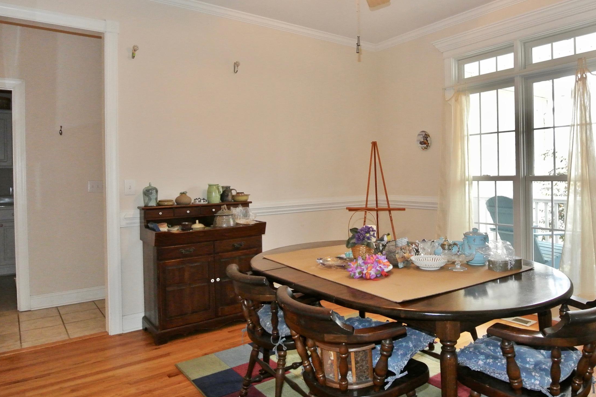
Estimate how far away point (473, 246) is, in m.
2.193
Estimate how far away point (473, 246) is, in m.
2.193
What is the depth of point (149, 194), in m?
3.107
